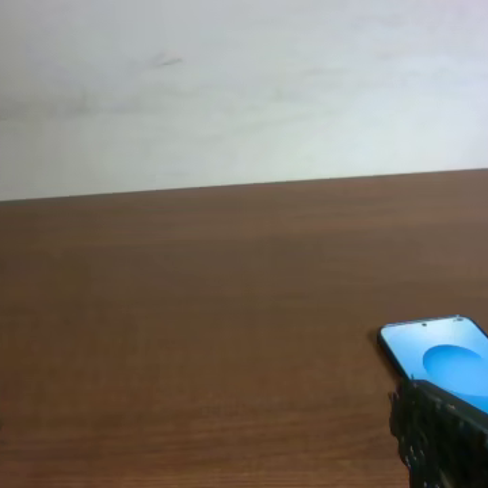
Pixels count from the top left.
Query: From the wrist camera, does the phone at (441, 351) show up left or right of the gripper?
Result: right
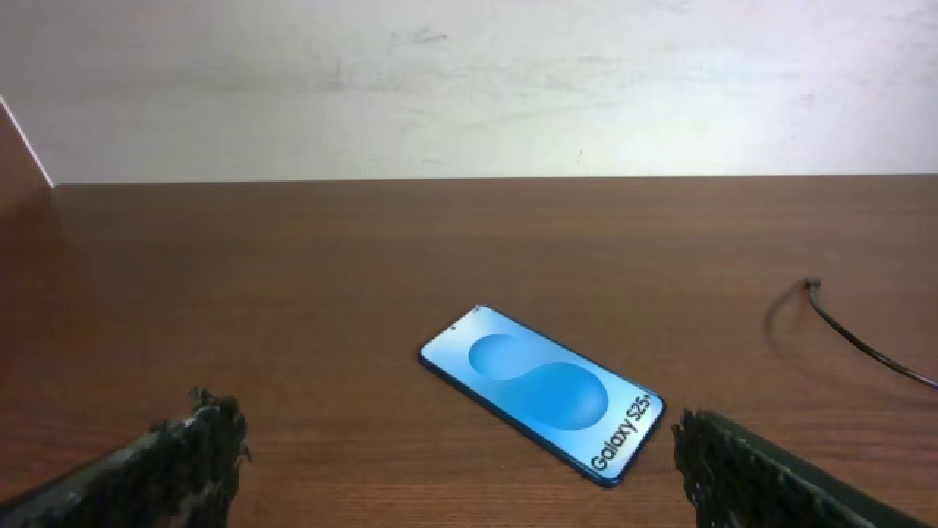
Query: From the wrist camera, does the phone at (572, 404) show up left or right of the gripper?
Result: right
